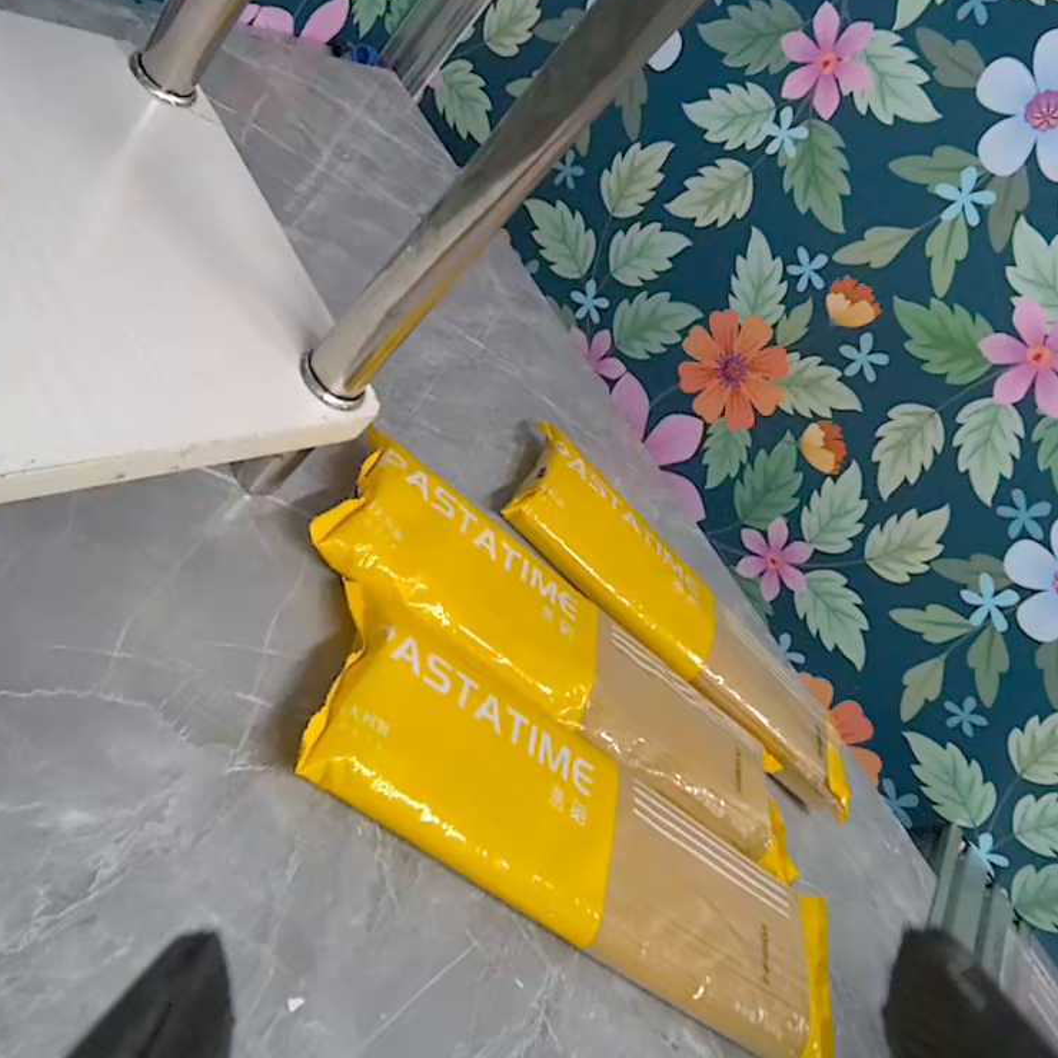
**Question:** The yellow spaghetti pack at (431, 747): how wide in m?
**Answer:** 0.079 meters

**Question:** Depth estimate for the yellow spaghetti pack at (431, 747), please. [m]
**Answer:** 0.388 meters

